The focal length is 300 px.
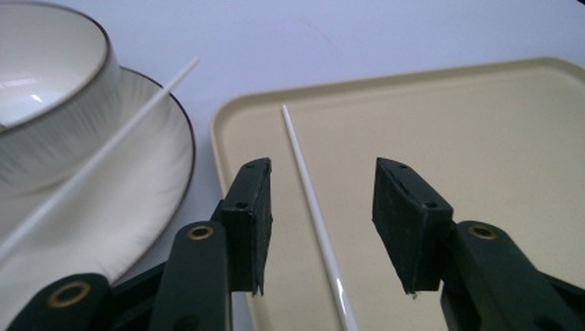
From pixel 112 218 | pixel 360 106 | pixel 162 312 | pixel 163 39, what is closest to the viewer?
pixel 162 312

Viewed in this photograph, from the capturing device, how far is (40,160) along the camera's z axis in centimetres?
12.8

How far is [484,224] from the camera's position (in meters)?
0.070

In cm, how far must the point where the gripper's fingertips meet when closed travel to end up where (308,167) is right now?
9.1

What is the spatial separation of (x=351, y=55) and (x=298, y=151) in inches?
5.61

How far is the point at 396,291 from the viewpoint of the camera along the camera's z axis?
0.523ft

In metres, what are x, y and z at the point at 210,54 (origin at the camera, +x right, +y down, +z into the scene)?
(-0.076, -0.103, 0.275)

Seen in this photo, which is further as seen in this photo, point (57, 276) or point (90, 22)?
point (90, 22)

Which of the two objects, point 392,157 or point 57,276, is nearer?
point 57,276

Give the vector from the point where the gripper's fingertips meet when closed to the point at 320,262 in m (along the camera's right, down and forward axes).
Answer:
(0.006, 0.046, 0.051)

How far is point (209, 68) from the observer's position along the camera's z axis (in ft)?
0.861

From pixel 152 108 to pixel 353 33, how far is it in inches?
9.29

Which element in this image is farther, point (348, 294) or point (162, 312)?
point (348, 294)

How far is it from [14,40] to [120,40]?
0.115m

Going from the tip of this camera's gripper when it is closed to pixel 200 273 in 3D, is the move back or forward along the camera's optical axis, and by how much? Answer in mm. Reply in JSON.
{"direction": "back", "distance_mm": 56}

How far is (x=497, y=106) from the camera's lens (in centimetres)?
26.7

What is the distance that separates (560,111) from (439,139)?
0.140m

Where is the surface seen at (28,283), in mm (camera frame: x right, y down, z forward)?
(-125, 56, 141)

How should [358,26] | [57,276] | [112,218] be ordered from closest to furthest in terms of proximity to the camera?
[57,276]
[112,218]
[358,26]

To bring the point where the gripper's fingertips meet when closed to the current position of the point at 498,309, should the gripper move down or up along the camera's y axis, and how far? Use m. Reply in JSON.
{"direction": "down", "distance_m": 0.016}

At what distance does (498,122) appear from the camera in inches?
10.00

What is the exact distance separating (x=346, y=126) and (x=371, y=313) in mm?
133

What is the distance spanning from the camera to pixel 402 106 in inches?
9.99

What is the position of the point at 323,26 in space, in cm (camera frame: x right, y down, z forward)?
(3.4, -15.2, 32.6)

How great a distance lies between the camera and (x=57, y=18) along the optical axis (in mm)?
169

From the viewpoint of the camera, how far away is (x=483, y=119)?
10.03 inches

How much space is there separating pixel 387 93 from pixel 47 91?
0.247 m
